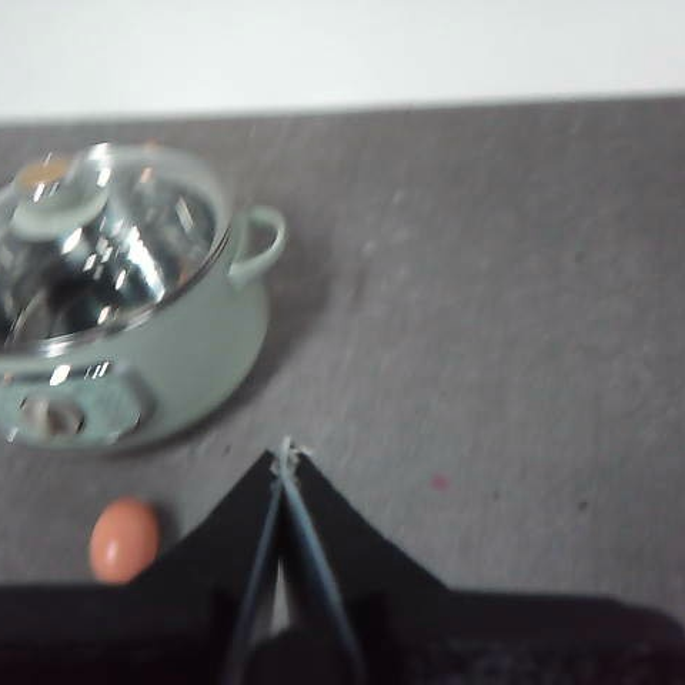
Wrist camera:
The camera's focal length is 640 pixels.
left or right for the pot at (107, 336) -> Left
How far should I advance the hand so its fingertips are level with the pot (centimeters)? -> 26.3 centimeters
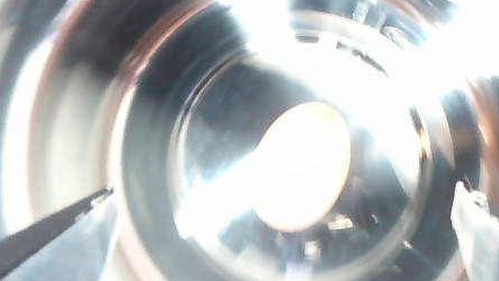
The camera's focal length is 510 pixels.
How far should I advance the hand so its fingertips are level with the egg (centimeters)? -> 13.3 centimeters
